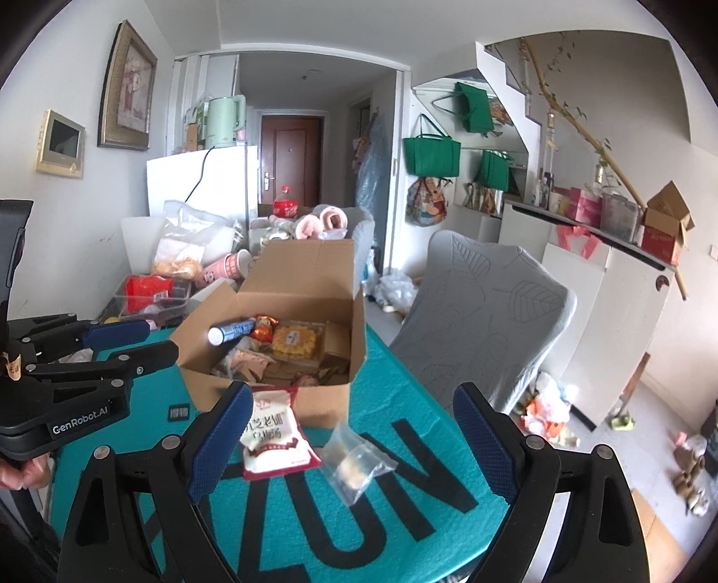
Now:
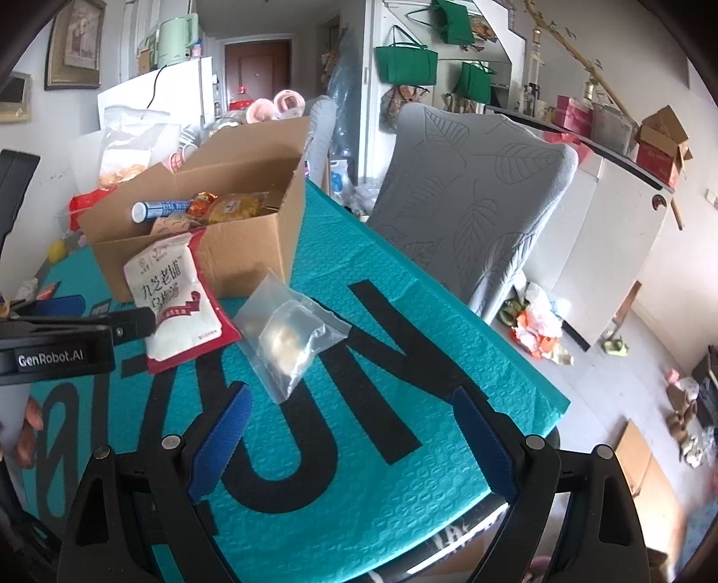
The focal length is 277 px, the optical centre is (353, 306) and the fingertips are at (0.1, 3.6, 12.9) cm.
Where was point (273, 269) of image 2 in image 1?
[342, 416]
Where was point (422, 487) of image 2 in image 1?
[435, 553]
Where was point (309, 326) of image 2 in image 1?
[372, 463]
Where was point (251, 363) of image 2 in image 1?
[327, 479]
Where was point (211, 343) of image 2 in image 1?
[300, 466]
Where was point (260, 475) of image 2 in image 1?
[338, 548]
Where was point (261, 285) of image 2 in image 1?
[336, 430]
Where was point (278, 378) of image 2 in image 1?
[348, 491]
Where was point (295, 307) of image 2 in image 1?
[363, 451]
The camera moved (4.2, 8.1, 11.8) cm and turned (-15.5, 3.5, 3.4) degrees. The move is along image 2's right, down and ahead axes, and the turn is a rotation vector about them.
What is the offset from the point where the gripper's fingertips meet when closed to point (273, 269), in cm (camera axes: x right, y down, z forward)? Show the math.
In image 1: (342, 416)
Lens distortion: too large to triangulate
Depth: about 24.8 cm
Right of the camera: about -7.4 cm
Down from the camera: about -3.4 cm
Offset = (right, down, depth) - fingertips = (-7.4, -3.4, 24.8) - (0.1, 3.6, 12.9) = (-7.5, -7.0, 11.9) cm
Would closing now pinch that exact spot? no
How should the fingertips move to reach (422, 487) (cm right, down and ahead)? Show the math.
In image 1: (435, 553)
Lens distortion: too large to triangulate
Depth: about 13.4 cm
Right of the camera: about 4.1 cm
Down from the camera: about 10.7 cm
Offset = (right, down, depth) - fingertips = (4.1, 10.7, 13.4) - (0.1, 3.6, 12.9) = (4.0, 7.1, 0.5) cm
Would closing now pinch that exact spot? no
